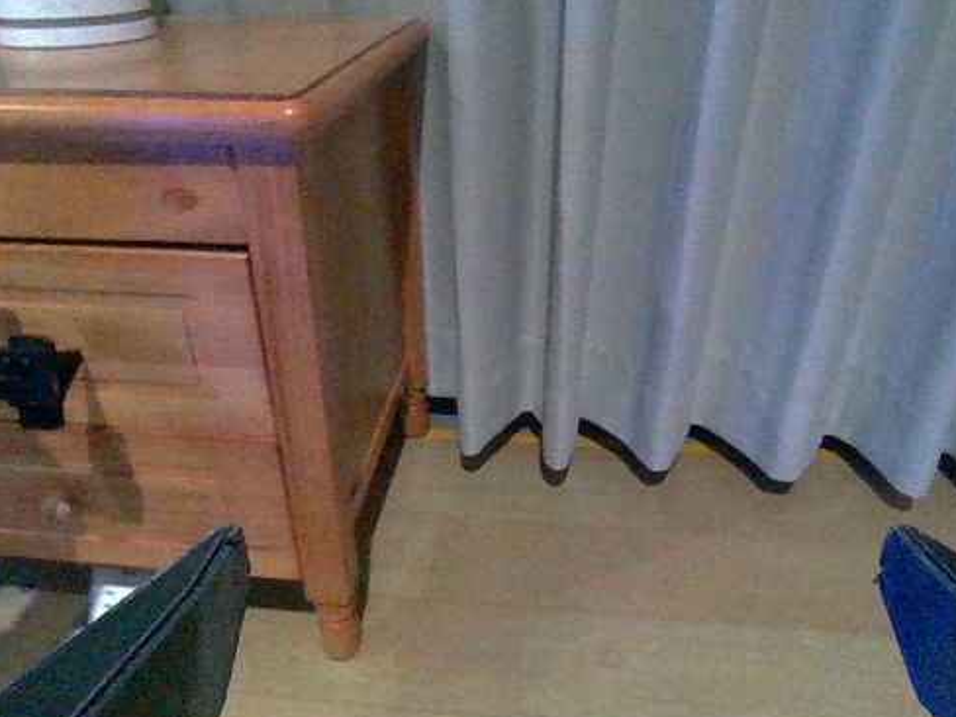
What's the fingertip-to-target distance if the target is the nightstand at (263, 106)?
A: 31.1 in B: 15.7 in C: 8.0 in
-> B
